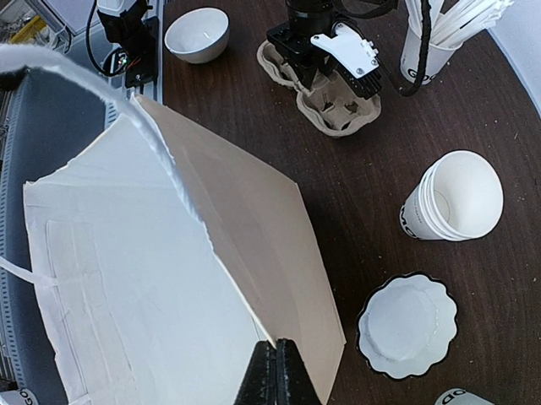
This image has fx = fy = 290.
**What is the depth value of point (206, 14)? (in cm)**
43.6 centimeters

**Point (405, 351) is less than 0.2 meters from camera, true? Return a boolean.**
false

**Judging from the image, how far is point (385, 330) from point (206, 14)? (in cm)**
58.5 centimeters

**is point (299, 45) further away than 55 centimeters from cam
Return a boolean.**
false

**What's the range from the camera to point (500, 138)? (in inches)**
15.0 inches

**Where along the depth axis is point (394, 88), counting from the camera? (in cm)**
42.1 centimeters

